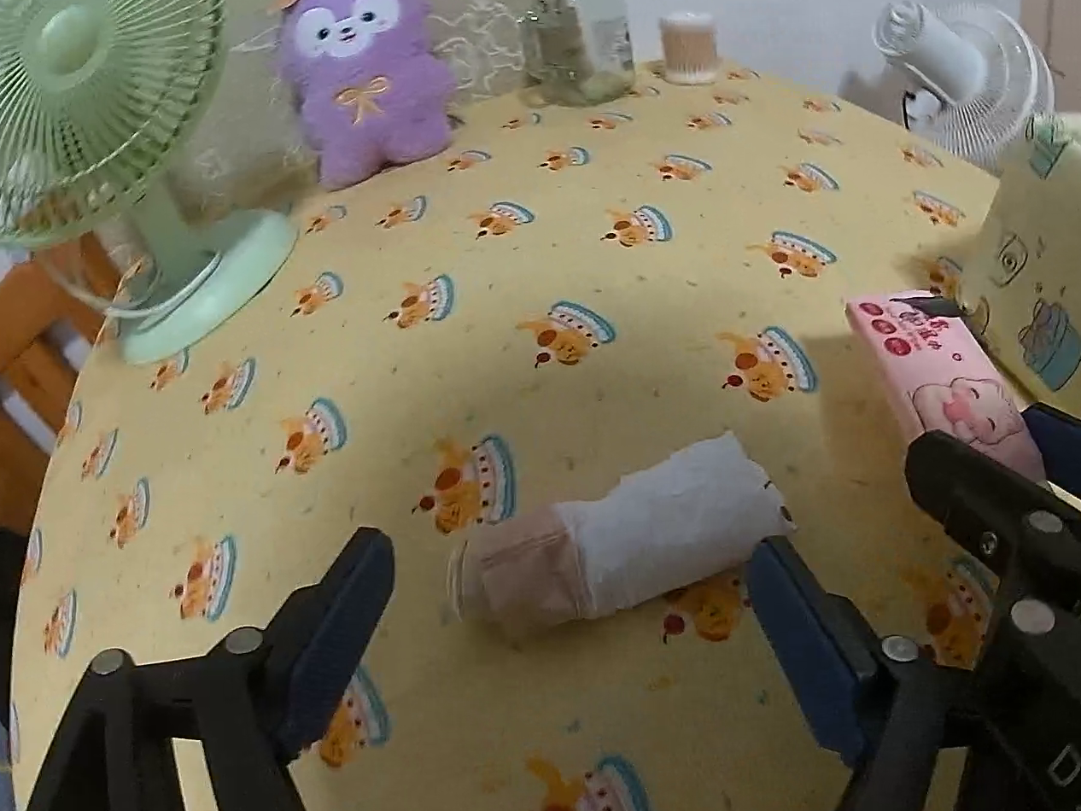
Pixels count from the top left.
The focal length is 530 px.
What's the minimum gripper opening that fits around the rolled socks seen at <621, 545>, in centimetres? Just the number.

3.1

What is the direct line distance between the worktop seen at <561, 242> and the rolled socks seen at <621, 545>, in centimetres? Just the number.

17.8

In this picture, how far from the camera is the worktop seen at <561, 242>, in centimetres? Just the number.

26.5

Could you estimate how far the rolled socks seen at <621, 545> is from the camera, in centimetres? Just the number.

13.2

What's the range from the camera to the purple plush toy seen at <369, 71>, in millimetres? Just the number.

336

